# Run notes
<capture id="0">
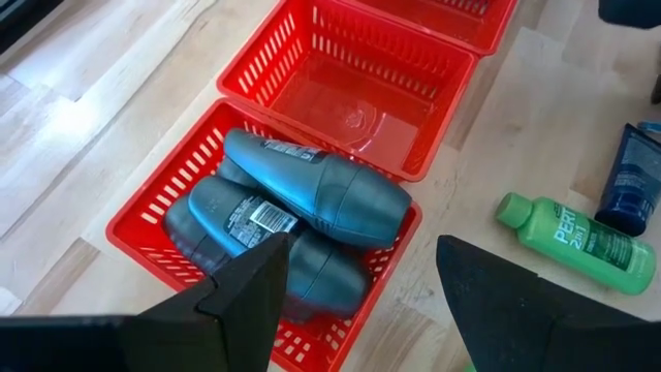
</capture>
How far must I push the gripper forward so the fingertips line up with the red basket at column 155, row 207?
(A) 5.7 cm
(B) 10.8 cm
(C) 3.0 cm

B

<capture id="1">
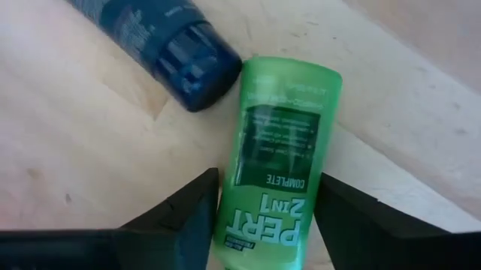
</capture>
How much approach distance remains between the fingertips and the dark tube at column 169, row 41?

0.7 cm

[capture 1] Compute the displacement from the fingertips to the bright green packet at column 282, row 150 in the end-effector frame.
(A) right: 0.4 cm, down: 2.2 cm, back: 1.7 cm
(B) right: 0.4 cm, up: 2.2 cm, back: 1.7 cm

B

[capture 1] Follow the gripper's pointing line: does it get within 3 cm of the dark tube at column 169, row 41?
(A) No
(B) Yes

A

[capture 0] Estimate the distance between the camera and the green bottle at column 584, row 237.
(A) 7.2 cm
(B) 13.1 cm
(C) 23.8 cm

C

